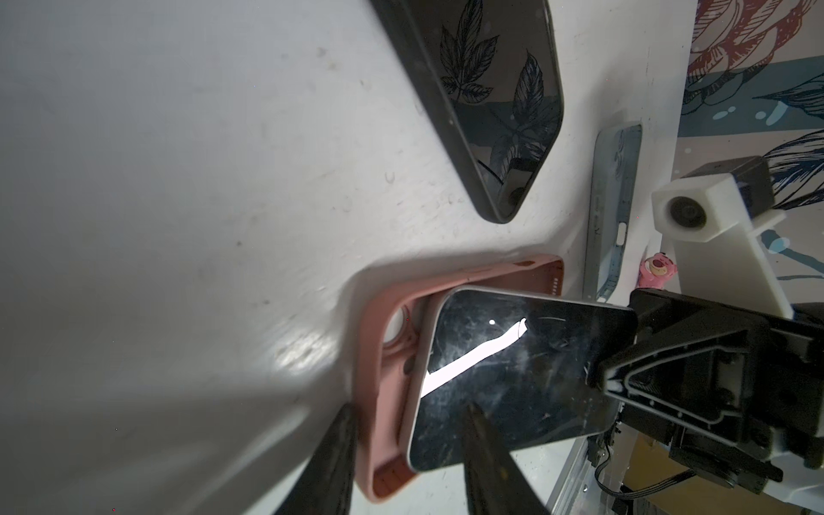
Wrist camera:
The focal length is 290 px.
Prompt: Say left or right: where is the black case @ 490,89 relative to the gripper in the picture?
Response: right

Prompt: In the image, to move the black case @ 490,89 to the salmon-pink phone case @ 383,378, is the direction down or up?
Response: down

